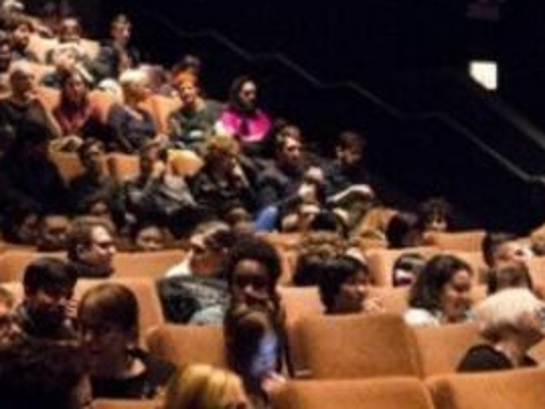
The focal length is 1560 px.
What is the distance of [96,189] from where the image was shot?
23.6 feet

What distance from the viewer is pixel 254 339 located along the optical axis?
12.2 feet

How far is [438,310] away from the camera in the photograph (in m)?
4.95

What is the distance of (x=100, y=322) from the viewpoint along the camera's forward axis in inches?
135

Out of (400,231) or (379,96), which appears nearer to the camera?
(400,231)

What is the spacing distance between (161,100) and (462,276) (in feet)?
13.8

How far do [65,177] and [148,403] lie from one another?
4.31 metres

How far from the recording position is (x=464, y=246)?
278 inches

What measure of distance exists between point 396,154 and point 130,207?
2.87 metres

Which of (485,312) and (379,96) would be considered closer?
(485,312)

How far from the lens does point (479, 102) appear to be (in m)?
9.66

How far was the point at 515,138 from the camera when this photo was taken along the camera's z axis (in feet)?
30.6

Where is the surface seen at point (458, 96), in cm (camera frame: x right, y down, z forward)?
(114, -67, 985)

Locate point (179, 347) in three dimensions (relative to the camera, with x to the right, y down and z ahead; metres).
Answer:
(-0.22, 0.35, 3.78)

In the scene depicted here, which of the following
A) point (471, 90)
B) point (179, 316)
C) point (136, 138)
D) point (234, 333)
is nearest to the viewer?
point (234, 333)

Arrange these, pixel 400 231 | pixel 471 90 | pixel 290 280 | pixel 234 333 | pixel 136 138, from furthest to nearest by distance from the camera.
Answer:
pixel 471 90
pixel 136 138
pixel 400 231
pixel 290 280
pixel 234 333

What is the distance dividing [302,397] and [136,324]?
500 millimetres

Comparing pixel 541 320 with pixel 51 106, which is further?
pixel 51 106

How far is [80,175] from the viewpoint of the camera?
7.23 metres

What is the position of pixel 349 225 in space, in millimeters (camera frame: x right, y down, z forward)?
(341, 96, 7118)

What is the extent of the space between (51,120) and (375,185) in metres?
2.22

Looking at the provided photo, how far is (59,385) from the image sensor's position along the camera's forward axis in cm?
243

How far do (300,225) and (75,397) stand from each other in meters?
4.63
